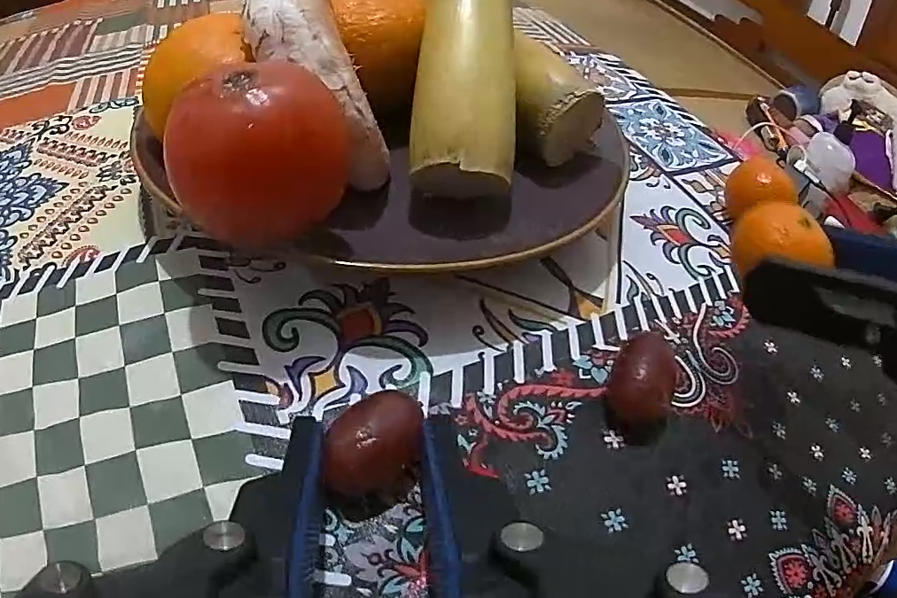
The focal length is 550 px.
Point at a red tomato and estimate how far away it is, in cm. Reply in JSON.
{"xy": [253, 141], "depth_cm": 11.5}
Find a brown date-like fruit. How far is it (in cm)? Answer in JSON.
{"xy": [376, 437], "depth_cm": 11.3}
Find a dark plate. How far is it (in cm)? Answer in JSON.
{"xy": [391, 229], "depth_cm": 17.0}
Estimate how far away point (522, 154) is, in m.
0.206
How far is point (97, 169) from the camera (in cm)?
21.0
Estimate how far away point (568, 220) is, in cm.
16.3
